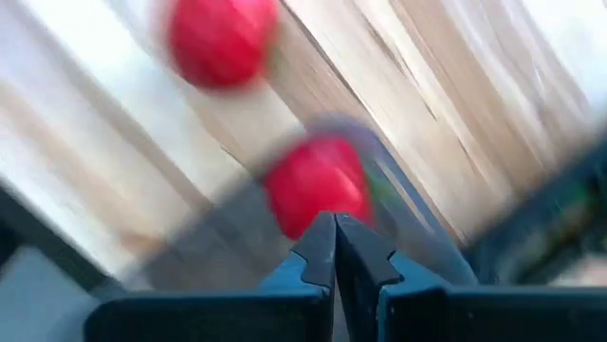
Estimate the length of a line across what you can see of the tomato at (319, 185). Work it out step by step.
Physical size: about 5.7 cm
Edges: (269, 196), (366, 175)
Size in the image = sqrt((366 - 269)^2 + (196 - 175)^2) = 99 px
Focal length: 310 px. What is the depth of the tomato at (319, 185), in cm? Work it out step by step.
Distance = focal length * physical size / size in the image = 310 * 5.7 / 99 = 17.8 cm
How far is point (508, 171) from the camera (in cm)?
24.5
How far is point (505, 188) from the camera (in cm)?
24.8
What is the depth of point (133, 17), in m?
0.196
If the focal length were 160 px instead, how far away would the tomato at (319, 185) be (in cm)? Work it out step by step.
Distance = focal length * physical size / size in the image = 160 * 5.7 / 99 = 9.2 cm
